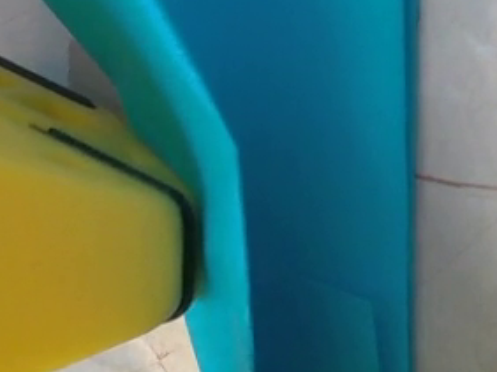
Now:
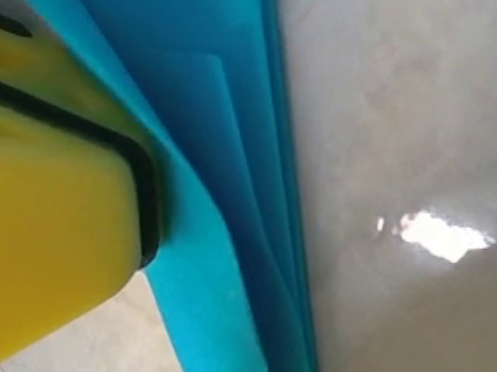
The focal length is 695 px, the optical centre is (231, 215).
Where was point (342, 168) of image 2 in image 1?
out of view
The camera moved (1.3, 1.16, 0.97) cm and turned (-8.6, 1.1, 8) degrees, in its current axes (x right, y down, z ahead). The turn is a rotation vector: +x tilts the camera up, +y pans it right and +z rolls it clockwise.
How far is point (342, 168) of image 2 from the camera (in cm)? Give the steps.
Match in image 1: out of view, so can't triangulate
Estimated depth ≈ 6.8 cm
